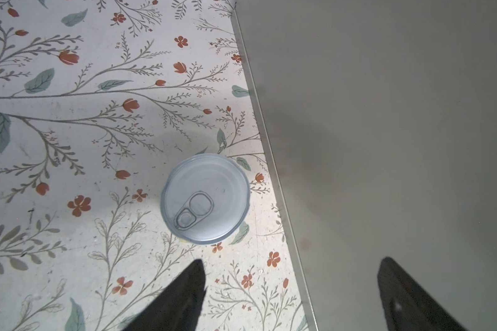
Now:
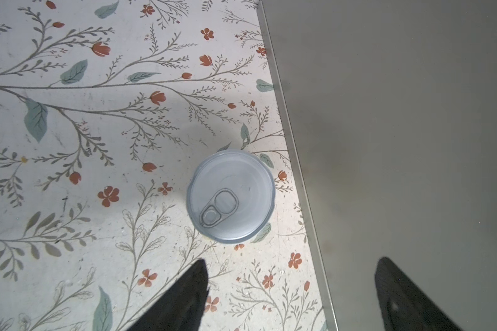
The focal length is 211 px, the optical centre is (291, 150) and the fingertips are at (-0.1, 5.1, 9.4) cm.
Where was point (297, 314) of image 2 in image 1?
[277, 311]
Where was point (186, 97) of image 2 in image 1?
[161, 104]
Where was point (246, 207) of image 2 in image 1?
[222, 208]
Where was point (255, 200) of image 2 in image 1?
[230, 201]
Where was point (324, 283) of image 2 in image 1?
[301, 279]
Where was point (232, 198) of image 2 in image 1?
[208, 200]
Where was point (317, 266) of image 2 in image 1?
[295, 263]
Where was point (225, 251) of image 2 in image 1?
[203, 254]
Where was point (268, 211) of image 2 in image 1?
[244, 211]
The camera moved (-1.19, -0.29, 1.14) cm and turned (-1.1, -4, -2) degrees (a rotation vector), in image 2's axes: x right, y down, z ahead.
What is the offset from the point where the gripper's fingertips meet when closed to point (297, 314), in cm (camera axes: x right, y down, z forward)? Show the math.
Match in image 1: (277, 311)
Lens distortion: small
Corrected for the turn = (277, 311) rotated by (1.1, 4, 2) degrees = (286, 304)
Parallax in x = 286 - 297 = -11 px
Pixels from centre = 286 - 291 = -5 px
Depth = (focal length * move right - pixels from centre * move ahead) / parallax = (211 * (-1.19) - (-5) * 1.14) / (-11) = (-251.09 - (-5.7)) / (-11) = -245.39 / (-11) = 22.3 cm
Right of the camera: about 0.6 cm
Down from the camera: about 16.3 cm
Offset = (right, down, depth) - fingertips = (0.6, 16.3, 22.3) - (-0.1, 5.1, 9.4) = (0.7, 11.2, 12.9) cm
Is that point where the fingertips would close? no
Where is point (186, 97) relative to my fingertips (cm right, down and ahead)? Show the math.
Match in image 1: (161, 104)
Lens distortion: small
Corrected for the turn = (161, 104) rotated by (1.1, 4, 2) degrees = (182, 98)
Parallax in x = 182 - 186 = -4 px, too small to triangulate
Estimated depth: about 24.9 cm
Right of the camera: about -12.4 cm
Down from the camera: about -5.8 cm
Offset = (right, down, depth) - fingertips = (-12.4, -5.8, 24.9) - (-0.1, 5.1, 9.4) = (-12.3, -10.9, 15.5) cm
Is that point where the fingertips would close? no
